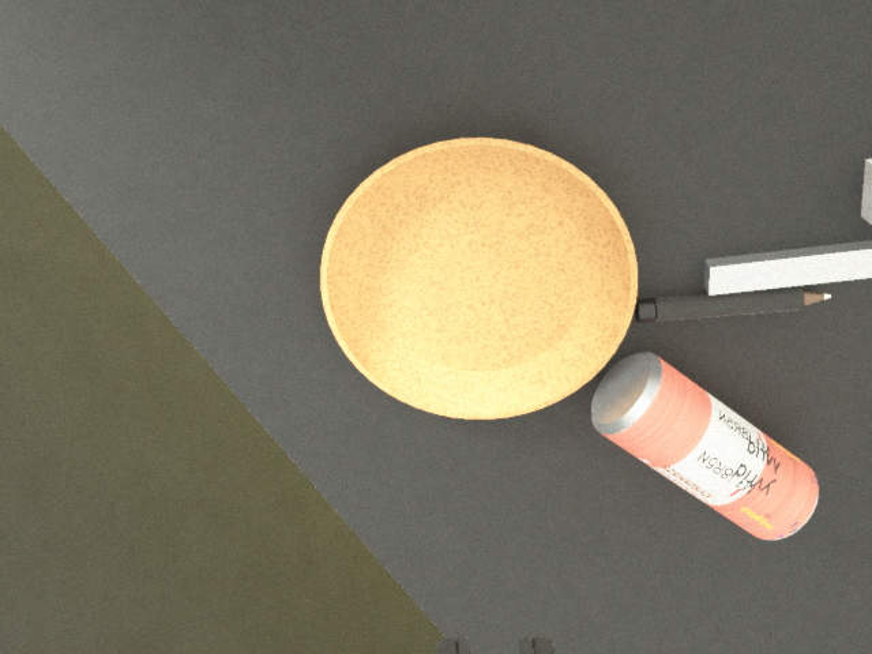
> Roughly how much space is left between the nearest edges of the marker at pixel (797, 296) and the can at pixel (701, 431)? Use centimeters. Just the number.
2
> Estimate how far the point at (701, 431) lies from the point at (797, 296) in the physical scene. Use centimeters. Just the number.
9
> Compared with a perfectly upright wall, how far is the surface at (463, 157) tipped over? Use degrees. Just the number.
53
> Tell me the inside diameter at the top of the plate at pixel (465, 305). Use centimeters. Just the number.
16
